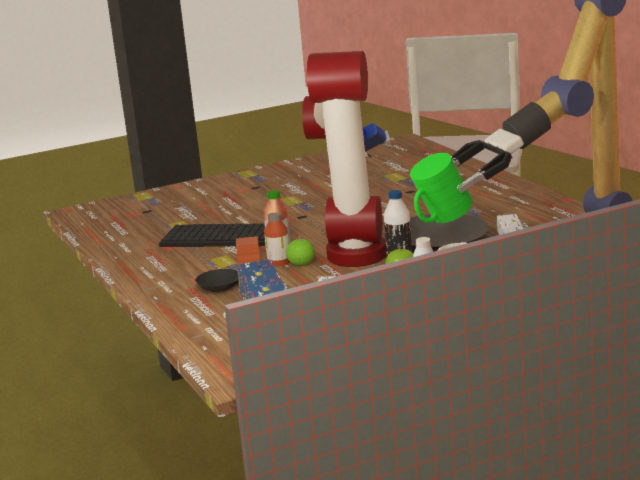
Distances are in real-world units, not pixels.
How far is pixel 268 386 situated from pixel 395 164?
1.571m

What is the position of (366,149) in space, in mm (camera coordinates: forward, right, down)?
(3208, 120, -234)

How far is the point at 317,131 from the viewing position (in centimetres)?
302.3

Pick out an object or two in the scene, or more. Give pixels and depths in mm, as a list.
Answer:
- bottle (276, 240): 2847 mm
- mug (439, 189): 2412 mm

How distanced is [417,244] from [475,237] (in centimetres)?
30.0

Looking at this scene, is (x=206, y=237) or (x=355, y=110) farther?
(x=206, y=237)

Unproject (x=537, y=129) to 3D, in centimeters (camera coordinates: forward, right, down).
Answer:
(247.1, 43.4, -22.0)

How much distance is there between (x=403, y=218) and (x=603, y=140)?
0.467 metres

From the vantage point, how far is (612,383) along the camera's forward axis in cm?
241.9

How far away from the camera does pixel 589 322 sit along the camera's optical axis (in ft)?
7.712

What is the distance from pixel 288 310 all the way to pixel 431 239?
93.7cm

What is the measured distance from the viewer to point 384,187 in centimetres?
336.3

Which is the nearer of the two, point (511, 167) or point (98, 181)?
point (511, 167)

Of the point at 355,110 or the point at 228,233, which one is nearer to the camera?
the point at 355,110

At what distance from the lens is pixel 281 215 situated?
2889mm

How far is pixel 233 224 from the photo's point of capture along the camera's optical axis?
3137 mm

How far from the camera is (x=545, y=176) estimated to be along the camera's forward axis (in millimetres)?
5719

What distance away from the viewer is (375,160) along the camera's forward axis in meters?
3.613
